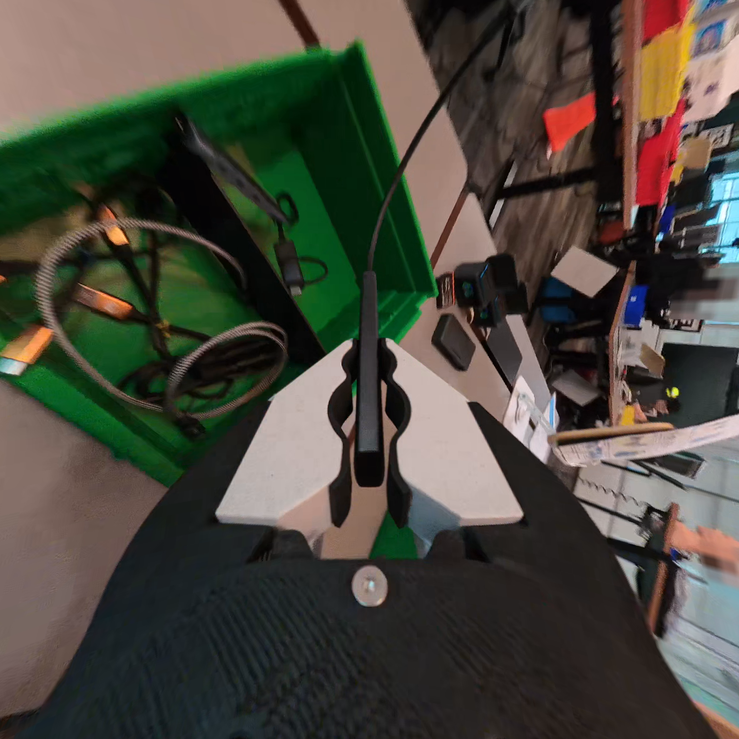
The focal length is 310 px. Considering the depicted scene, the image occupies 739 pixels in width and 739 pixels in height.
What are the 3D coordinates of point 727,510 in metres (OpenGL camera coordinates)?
(5.760, -2.275, -4.986)

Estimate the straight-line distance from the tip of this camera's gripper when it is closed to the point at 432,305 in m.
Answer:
0.396

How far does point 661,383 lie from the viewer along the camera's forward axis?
402.4cm

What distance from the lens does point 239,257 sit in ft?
0.775

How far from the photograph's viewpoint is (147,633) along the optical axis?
0.146 feet

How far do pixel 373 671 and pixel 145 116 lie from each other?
0.736 feet

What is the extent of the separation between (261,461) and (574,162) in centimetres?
439.9

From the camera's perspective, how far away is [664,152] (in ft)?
4.409

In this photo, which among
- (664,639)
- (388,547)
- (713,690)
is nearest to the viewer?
(388,547)

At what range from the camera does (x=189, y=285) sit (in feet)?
0.826

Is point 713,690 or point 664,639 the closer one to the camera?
point 664,639

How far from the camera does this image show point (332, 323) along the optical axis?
0.356 m

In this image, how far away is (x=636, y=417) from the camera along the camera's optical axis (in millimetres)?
3967

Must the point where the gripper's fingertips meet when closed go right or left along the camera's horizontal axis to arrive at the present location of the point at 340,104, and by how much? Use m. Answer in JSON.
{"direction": "left", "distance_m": 0.024}

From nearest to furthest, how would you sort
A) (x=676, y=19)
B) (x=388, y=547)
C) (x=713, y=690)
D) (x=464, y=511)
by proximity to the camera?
(x=464, y=511)
(x=388, y=547)
(x=676, y=19)
(x=713, y=690)

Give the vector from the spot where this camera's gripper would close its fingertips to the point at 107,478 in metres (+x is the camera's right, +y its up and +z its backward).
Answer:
(-0.199, -0.097, -0.083)

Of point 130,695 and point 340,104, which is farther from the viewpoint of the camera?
point 340,104

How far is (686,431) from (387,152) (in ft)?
2.715

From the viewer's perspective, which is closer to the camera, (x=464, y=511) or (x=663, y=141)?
(x=464, y=511)

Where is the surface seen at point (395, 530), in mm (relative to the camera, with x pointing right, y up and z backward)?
(43, -260, -502)

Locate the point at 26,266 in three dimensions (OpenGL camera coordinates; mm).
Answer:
(-175, 53, -158)

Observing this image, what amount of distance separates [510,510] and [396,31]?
0.529m

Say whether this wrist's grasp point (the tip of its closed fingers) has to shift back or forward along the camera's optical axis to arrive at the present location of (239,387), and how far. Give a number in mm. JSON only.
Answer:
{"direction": "forward", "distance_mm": 142}

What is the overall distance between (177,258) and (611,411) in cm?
413.5

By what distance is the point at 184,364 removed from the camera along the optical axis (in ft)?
0.669

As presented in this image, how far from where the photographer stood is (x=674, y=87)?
1.154 m

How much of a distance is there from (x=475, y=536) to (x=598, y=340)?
3.390 m
